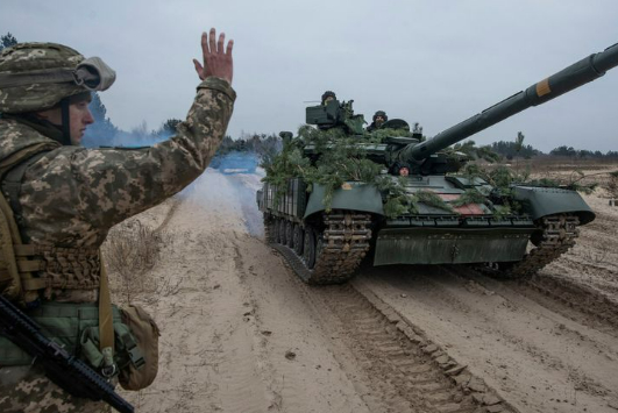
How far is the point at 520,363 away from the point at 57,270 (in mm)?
3858

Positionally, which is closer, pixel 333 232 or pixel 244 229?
pixel 333 232

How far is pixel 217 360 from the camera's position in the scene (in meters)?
4.30

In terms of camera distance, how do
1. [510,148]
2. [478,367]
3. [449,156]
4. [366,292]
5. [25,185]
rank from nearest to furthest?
1. [25,185]
2. [478,367]
3. [366,292]
4. [449,156]
5. [510,148]

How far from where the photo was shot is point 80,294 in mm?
1827

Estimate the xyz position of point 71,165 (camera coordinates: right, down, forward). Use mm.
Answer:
(-781, -136, 1656)

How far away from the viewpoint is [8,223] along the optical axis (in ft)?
5.36

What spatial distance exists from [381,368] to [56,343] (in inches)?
122

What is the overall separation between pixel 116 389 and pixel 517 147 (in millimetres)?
5353

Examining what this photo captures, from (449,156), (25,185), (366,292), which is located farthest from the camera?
(449,156)

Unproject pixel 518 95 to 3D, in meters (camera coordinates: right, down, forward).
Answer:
(2.36, -1.24, 5.20)

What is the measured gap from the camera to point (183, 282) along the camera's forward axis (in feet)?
21.8

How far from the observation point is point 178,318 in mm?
5258

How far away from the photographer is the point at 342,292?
6467mm

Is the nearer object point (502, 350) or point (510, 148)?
point (502, 350)

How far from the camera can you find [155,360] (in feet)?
6.82

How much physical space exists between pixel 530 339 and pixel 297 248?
413cm

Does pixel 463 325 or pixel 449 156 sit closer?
pixel 463 325

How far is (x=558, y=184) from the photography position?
680 centimetres

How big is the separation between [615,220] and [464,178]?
8.14 m

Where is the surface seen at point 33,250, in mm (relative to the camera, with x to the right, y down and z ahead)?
(-904, 144, 1669)

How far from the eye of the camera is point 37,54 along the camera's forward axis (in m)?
1.78

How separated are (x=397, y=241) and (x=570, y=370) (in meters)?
2.45
